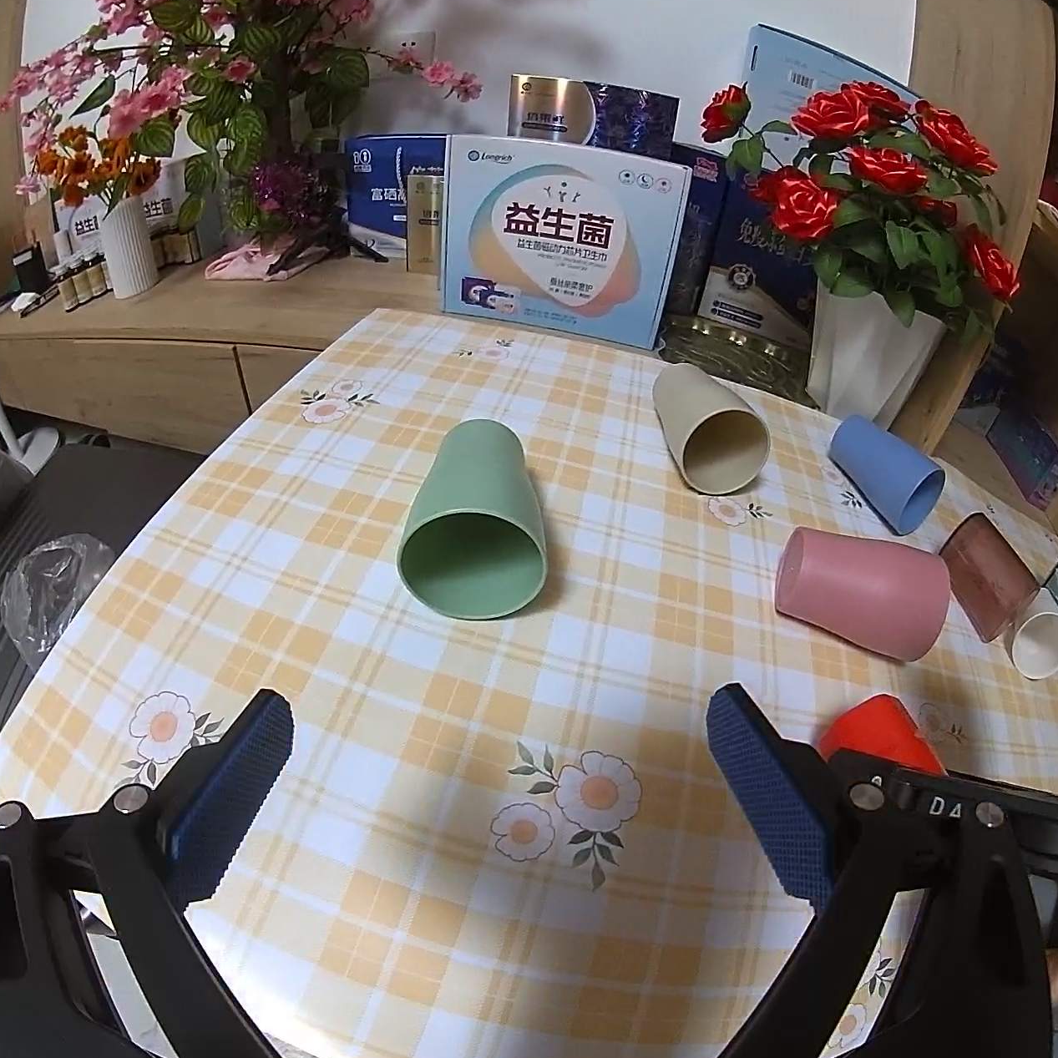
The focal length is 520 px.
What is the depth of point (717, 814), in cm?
20.3
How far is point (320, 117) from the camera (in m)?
0.62
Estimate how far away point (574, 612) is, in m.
0.28
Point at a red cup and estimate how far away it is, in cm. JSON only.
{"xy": [878, 727], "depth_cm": 17.4}
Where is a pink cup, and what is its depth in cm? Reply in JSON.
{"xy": [883, 595], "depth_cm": 23.4}
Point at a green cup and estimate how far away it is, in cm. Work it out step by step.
Location: (474, 539)
Edge pixels: (461, 423), (476, 619)
Apparent span = sqrt((476 - 461)^2 + (619 - 423)^2) = 197 px
Physical span: about 11.3 cm
Distance from the camera = focal length * physical span / apparent span = 520 * 11.3 / 197 = 29.8 cm
